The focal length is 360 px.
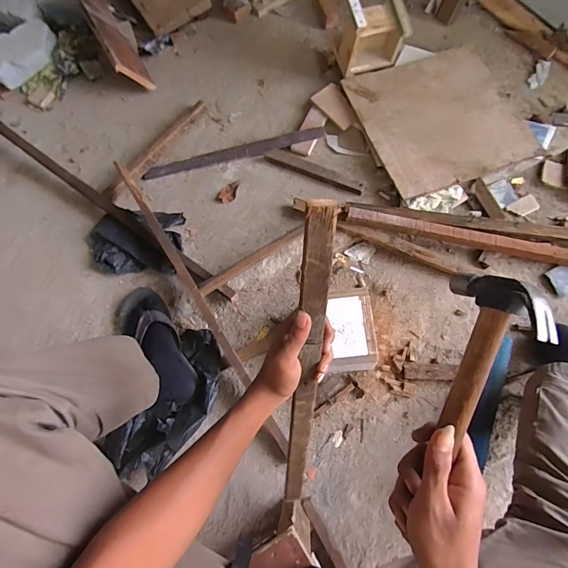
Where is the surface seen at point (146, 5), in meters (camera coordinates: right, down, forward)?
(-0.391, -0.794, 1.123)

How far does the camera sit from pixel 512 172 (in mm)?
920

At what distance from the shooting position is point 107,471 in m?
0.399

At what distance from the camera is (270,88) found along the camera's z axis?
1051 millimetres

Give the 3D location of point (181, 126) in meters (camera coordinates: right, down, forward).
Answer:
(-0.262, -0.404, 0.987)

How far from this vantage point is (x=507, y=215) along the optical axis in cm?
87.7

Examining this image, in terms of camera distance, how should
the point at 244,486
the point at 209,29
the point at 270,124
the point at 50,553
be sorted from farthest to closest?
1. the point at 209,29
2. the point at 270,124
3. the point at 244,486
4. the point at 50,553

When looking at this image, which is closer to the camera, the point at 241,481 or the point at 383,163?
the point at 241,481

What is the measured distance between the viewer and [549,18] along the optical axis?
1.024m

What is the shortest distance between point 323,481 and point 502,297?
1.941ft

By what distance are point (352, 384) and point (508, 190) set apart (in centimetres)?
62.4

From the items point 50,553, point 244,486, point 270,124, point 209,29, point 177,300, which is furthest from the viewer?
point 209,29

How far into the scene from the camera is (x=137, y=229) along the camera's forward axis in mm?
888

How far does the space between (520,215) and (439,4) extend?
2.185 feet

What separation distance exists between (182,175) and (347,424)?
2.376 ft

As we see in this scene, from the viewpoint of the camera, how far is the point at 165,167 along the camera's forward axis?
0.963 m

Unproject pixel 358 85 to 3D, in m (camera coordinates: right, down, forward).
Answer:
(0.196, -0.511, 0.974)

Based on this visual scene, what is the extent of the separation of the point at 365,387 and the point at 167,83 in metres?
0.972

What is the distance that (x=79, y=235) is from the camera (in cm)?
91.2

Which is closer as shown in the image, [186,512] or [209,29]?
[186,512]

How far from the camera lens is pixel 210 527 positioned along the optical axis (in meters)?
0.702

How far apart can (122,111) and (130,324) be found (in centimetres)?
60.8

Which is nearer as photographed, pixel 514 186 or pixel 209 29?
pixel 514 186
